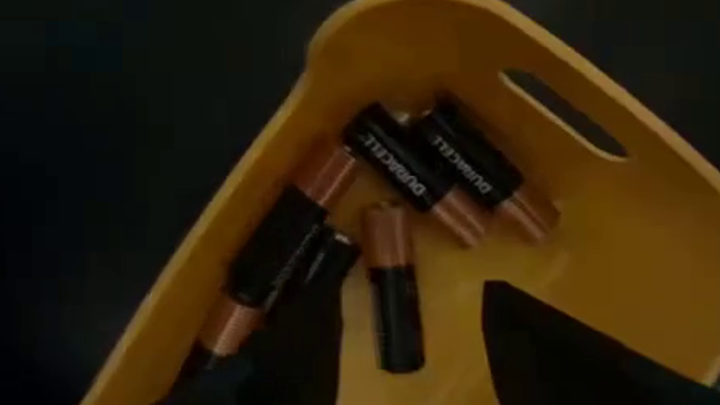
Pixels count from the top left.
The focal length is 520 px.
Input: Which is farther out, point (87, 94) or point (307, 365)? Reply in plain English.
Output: Out of point (87, 94) and point (307, 365), the one further from the camera is point (87, 94).
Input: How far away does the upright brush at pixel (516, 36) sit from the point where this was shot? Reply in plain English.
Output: This photo doesn't show any upright brush.
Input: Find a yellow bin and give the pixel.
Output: (614, 265)
